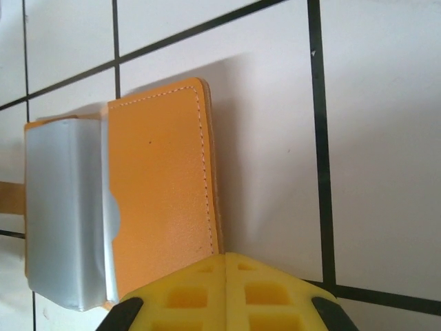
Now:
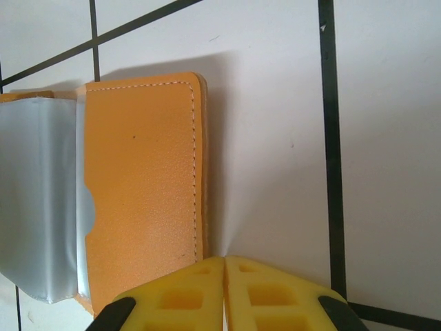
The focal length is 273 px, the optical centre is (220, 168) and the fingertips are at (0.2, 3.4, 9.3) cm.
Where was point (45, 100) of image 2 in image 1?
[73, 121]
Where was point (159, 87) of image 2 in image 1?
[169, 95]
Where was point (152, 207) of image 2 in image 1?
[170, 205]
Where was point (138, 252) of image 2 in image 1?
[160, 250]
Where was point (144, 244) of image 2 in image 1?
[164, 242]
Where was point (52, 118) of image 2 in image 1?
[80, 137]
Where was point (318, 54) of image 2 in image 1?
[309, 74]
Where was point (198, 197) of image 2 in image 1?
[209, 189]
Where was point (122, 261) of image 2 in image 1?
[146, 260]
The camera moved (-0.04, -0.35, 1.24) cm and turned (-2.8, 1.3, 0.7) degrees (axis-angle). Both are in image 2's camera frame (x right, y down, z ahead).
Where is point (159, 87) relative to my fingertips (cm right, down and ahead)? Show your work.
In image 1: (169, 95)
Lens distortion: small
With the camera's turn undone = (169, 95) rotated by (2.8, -1.3, -0.7) degrees = (161, 81)
Parallax in y = 81 - 87 = -6 px, too small to triangulate
Depth by eye: about 9.0 cm
Right of the camera = (x - centre x) * depth / focal length = (159 - 220) * 9.0 / 273 = -2.0 cm
Down from the camera = (y - centre y) * depth / focal length = (87 - 168) * 9.0 / 273 = -2.7 cm
From the fingertips = (right, down, depth) - fingertips = (-2.0, -2.7, 9.0) - (0.2, 3.4, 9.3) = (-2.2, -6.1, -0.3) cm
If I closed now, would that point be between the fingertips? no
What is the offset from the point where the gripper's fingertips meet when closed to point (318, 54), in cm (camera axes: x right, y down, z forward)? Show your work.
In image 1: (309, 74)
Lens distortion: small
With the camera's turn undone = (309, 74) rotated by (2.8, -1.3, -0.7) degrees = (303, 58)
Parallax in x = 303 - 318 = -15 px
Pixels from centre = 303 - 220 = 83 px
Depth = (focal length * move right - pixels from centre * move ahead) / parallax = (273 * (-0.04) - 83 * 1.24) / (-15) = (-10.92 - 102.92) / (-15) = -113.84 / (-15) = 7.6 cm
Right of the camera = (x - centre x) * depth / focal length = (318 - 220) * 7.6 / 273 = 2.7 cm
Down from the camera = (y - centre y) * depth / focal length = (54 - 168) * 7.6 / 273 = -3.2 cm
From the fingertips = (right, down, depth) - fingertips = (2.7, -3.2, 7.6) - (0.2, 3.4, 9.3) = (2.5, -6.6, -1.7) cm
If I closed now, would that point be between the fingertips? no
